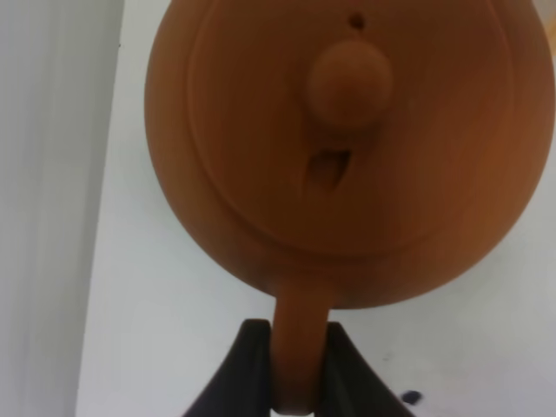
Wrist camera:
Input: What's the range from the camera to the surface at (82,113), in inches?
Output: 14.8 inches.
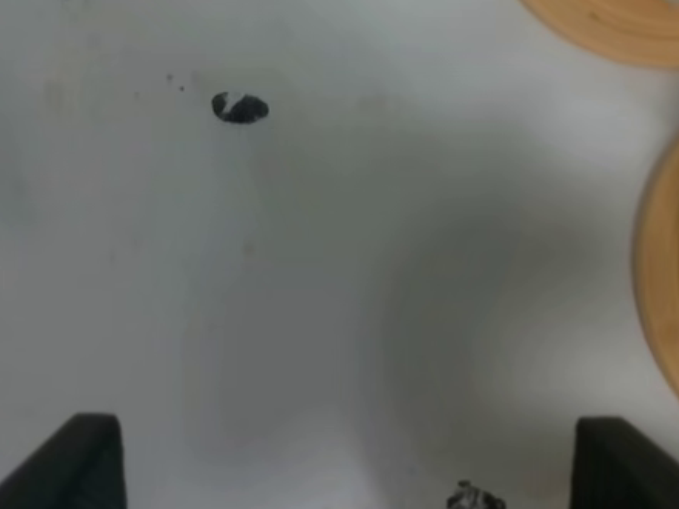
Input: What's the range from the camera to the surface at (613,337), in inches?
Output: 8.7 inches.
